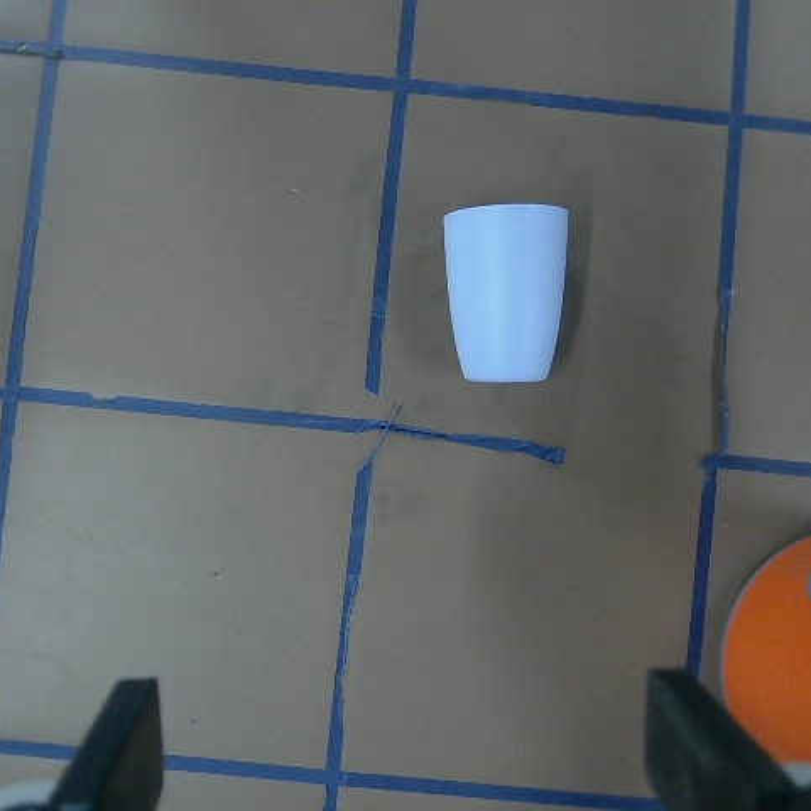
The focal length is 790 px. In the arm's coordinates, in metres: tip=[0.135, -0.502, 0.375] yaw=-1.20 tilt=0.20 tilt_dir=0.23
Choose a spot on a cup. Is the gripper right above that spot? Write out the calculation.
Cup: at (502, 249)
Where the gripper would land: (349, 543)
Offset right in the image ≈ 0.094 m
Offset up in the image ≈ 0.179 m
Image right, in the arm's axes = (cos(yaw), sin(yaw)) = (cos(-1.20), sin(-1.20)) = (0.362, -0.932)
Image up, in the arm's axes = (-sin(yaw), cos(yaw)) = (0.932, 0.362)
Move = offset right × image right + offset up × image up = 0.094 × (0.362, -0.932) + 0.179 × (0.932, 0.362) = (0.201, -0.023) m
Target = tip + move = (0.135, -0.502) + (0.201, -0.023) = (0.336, -0.525) m
Length of the move = √(0.201² + (-0.023)²) = 0.202 m
Lined up (within 0.02 m)? 0.202 ≥ 0.02, so no
